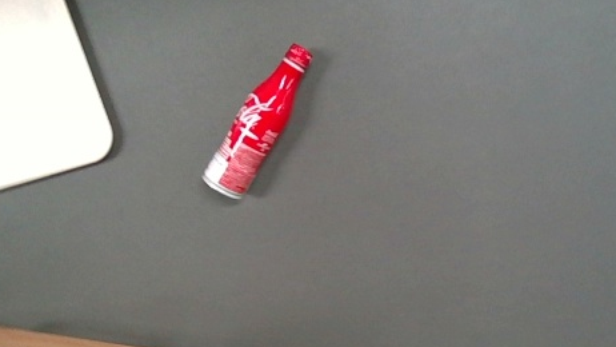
Q1. Check whether the width of the bottle at (260, 122) is under 3in.
A1. yes

Q2. How long is the bottle at (260, 122) please in inches?
A2. 7.4in

Q3. Camera-to-bottle at (260, 122) range in inches?
A3. 22.5in

